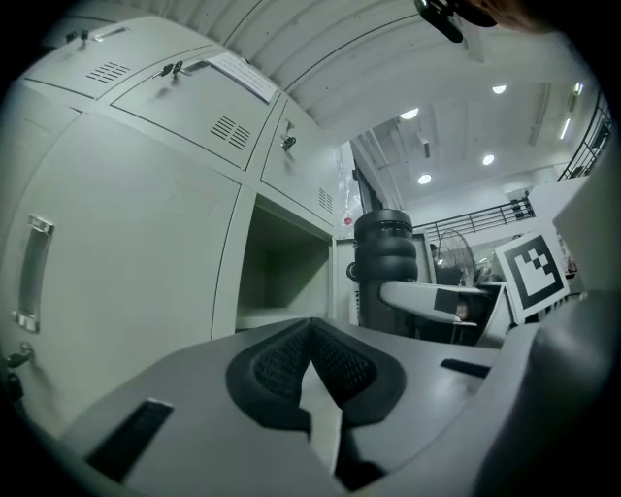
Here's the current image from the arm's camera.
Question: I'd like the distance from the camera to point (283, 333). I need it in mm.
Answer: 84 millimeters

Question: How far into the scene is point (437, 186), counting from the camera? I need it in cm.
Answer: 480.4 centimeters

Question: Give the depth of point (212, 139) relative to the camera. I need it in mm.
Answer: 181 millimeters

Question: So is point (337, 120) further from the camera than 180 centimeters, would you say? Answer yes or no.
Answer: no

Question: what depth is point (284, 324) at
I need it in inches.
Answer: 3.8 inches

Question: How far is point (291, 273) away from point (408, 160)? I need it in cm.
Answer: 595.9 centimeters

